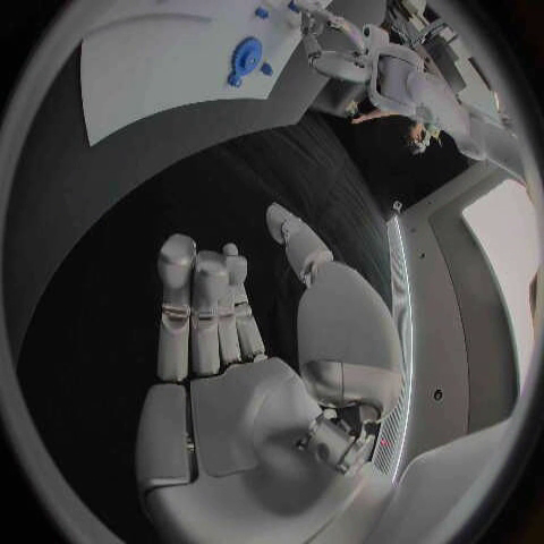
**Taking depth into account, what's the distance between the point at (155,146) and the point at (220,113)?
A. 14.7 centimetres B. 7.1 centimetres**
A. 14.7 centimetres

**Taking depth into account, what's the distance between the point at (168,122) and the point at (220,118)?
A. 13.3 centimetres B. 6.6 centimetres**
A. 13.3 centimetres

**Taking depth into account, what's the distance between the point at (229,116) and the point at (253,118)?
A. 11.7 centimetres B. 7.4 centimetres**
A. 11.7 centimetres

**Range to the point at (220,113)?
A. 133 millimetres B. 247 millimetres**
B. 247 millimetres

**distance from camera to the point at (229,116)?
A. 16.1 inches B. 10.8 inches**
B. 10.8 inches

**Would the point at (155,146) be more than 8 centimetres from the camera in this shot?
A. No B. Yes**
B. Yes

